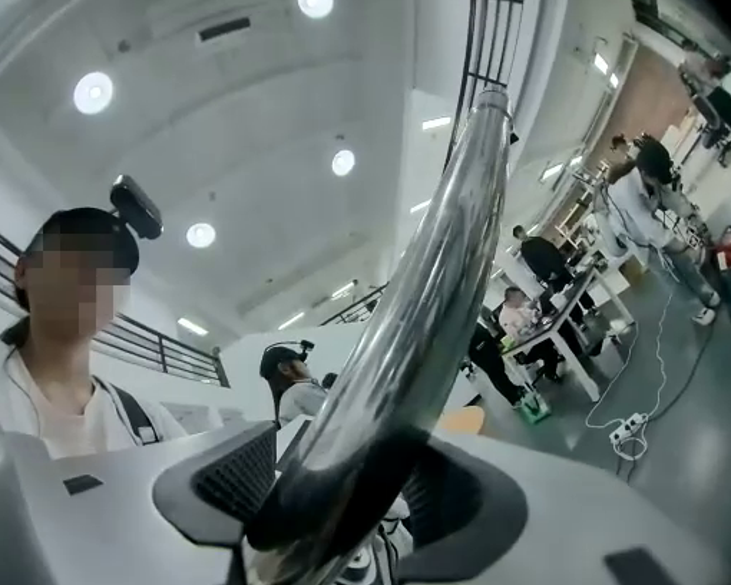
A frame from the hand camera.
<question>Please tell me whether the spot at pixel column 505, row 364 or the spot at pixel column 338, row 125 is farther from the camera.</question>
<answer>The spot at pixel column 338, row 125 is more distant.</answer>
<question>Depth reading at the spot at pixel column 175, row 194?</question>
<answer>It's about 308 cm away.</answer>
<question>In the actual world, the spot at pixel column 298, row 119 is how far from the spot at pixel column 338, row 125?</question>
<answer>90 cm</answer>
<question>closest to cam between the spot at pixel column 281, row 158 and the spot at pixel column 211, row 182?</question>
<answer>The spot at pixel column 211, row 182, by the look of it.</answer>
<question>Would the spot at pixel column 215, row 204 be more than 640 cm from the camera in this shot? Answer yes or no.</question>
<answer>no</answer>
